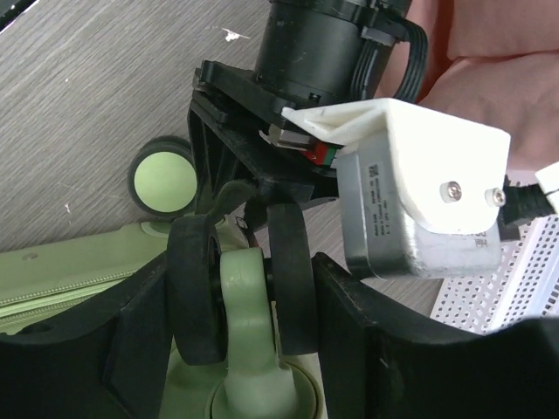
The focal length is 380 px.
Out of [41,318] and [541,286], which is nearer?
[41,318]

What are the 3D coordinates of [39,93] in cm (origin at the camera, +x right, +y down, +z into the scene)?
(-17.3, -8.4, 25.9)

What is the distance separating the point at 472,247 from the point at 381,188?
27 mm

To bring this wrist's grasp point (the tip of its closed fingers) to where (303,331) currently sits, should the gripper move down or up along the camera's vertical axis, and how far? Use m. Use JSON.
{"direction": "down", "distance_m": 0.019}

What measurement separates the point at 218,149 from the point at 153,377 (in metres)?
0.13

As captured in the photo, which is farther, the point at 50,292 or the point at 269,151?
the point at 50,292

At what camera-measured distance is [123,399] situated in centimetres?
8.1

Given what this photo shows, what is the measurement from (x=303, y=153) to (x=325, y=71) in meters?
0.03

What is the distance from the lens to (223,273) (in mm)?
121

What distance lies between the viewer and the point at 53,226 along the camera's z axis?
0.29 metres

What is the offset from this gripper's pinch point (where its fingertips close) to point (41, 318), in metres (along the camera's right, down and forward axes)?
(-0.113, 0.038, 0.043)

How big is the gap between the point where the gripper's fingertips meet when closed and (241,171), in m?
0.06

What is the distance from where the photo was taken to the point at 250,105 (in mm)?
159

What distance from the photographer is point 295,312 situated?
11.8 centimetres

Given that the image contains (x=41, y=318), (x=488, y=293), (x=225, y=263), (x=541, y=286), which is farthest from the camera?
(x=541, y=286)

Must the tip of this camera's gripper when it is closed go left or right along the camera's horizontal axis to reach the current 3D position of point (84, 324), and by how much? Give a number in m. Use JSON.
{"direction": "left", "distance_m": 0.025}

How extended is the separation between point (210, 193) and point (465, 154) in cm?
14.7

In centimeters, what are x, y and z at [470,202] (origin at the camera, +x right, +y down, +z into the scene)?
(4.9, -0.2, 10.0)

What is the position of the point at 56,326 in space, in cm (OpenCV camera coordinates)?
(-4.5, 2.4, 7.2)

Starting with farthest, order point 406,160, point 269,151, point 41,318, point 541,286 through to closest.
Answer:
1. point 541,286
2. point 41,318
3. point 269,151
4. point 406,160

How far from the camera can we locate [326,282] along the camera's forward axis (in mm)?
117

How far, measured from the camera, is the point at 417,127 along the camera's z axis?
98 millimetres

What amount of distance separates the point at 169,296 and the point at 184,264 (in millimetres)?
12

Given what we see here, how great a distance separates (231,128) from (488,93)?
144 millimetres

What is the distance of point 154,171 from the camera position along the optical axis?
28.6 centimetres

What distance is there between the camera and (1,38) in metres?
0.24

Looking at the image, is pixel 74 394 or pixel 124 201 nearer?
pixel 74 394
